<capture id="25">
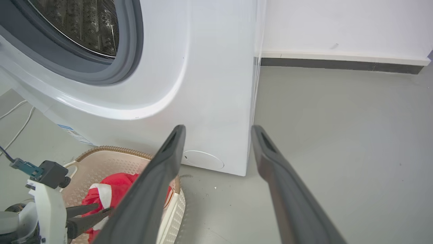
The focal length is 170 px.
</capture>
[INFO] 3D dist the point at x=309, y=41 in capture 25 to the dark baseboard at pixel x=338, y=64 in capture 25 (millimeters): 172
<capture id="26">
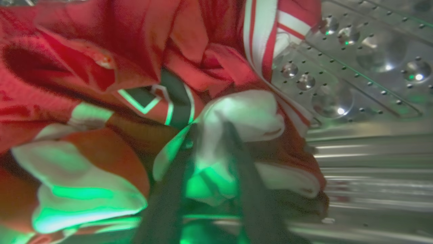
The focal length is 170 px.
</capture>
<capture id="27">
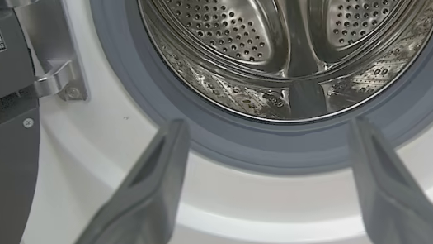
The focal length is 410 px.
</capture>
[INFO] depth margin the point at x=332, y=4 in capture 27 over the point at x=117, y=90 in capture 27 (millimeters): 320
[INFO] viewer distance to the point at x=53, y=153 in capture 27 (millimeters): 420
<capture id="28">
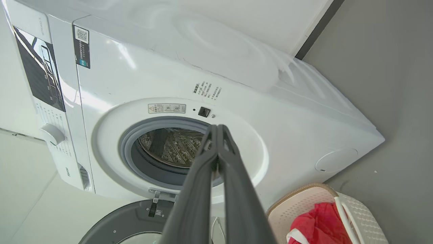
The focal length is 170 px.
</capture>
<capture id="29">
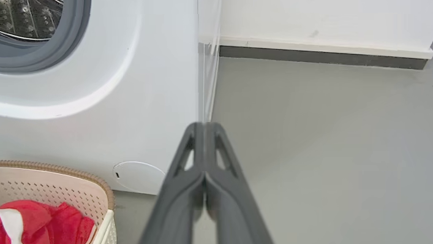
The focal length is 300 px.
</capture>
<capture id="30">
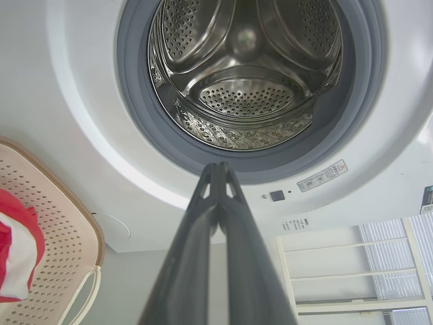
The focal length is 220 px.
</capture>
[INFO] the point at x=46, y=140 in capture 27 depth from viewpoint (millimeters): 412
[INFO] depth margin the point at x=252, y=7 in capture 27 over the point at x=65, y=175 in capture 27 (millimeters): 301
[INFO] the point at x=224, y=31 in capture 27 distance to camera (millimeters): 770
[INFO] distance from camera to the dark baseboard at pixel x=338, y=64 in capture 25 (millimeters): 725
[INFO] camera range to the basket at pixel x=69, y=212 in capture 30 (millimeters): 419
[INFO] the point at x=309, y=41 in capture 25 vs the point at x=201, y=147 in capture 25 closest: point at x=201, y=147 in capture 25
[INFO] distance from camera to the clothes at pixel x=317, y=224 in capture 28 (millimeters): 423
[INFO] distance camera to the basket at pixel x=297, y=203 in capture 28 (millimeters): 517
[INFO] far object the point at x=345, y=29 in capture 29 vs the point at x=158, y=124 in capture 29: point at x=345, y=29 in capture 29
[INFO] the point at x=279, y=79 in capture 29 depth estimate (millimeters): 977
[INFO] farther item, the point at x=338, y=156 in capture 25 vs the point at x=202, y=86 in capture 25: point at x=338, y=156 in capture 25
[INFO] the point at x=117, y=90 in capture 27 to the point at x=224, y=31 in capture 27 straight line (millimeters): 415
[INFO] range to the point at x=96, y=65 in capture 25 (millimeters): 349
